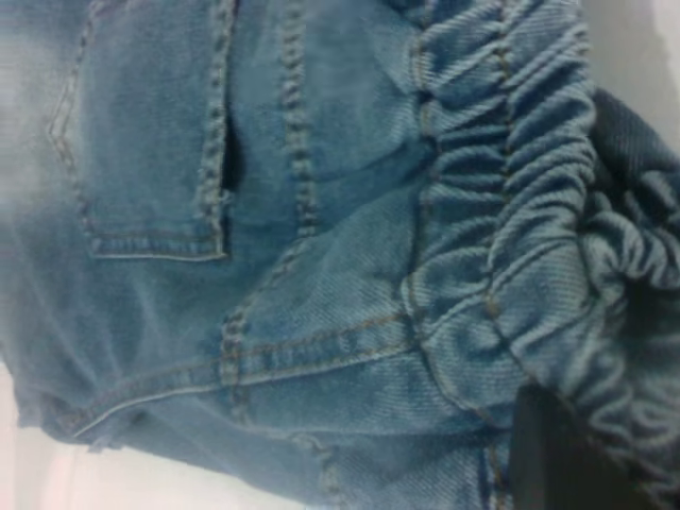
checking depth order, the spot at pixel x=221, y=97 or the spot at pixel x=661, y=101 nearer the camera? Between the spot at pixel x=661, y=101 and the spot at pixel x=221, y=97, the nearer to the camera turns out to be the spot at pixel x=661, y=101.
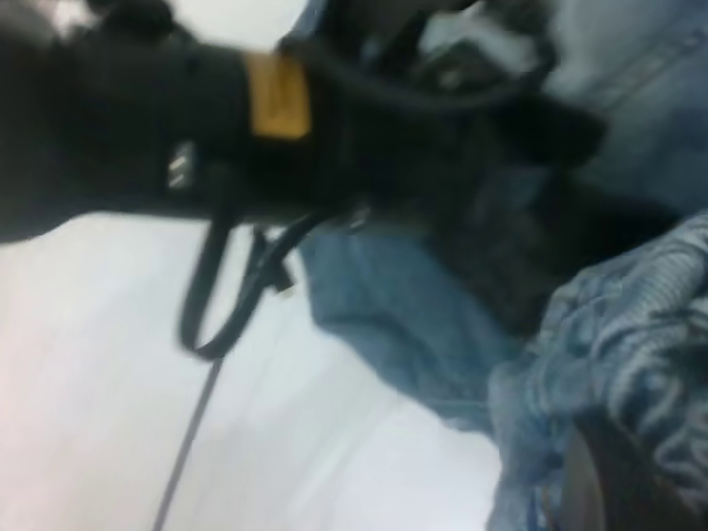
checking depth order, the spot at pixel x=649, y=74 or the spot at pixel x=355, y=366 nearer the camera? Between the spot at pixel x=355, y=366 and the spot at pixel x=649, y=74, the nearer to the camera turns out to be the spot at pixel x=649, y=74.
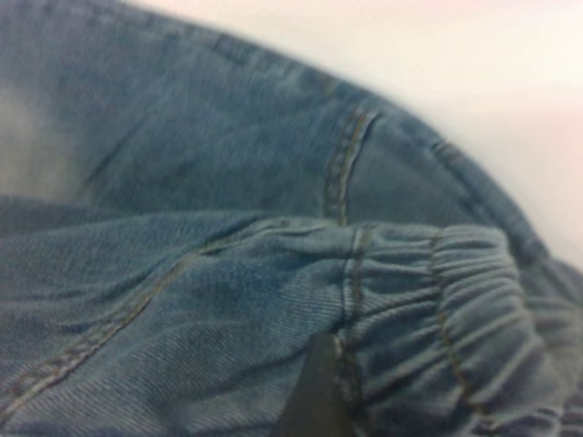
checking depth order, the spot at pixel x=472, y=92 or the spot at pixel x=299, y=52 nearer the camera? Between the spot at pixel x=299, y=52 and the spot at pixel x=472, y=92, the nearer to the camera turns out to be the spot at pixel x=472, y=92.
